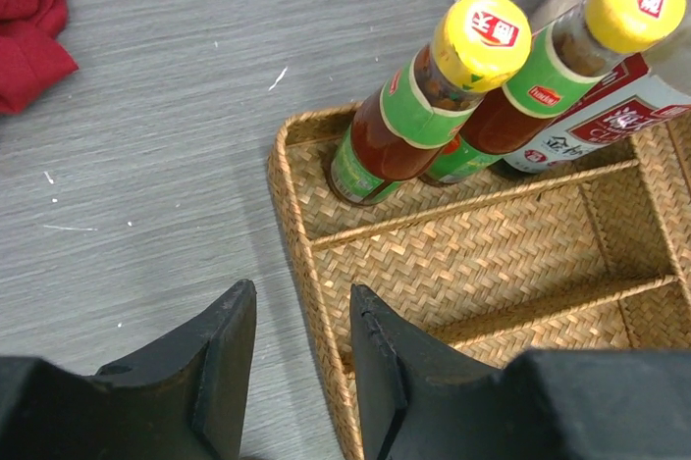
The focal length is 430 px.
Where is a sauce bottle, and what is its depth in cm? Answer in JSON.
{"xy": [410, 117], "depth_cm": 18.7}
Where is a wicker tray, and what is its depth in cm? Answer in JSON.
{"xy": [529, 264], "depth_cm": 34.1}
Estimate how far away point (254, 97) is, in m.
0.331
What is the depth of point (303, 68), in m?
0.339
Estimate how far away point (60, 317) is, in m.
0.295
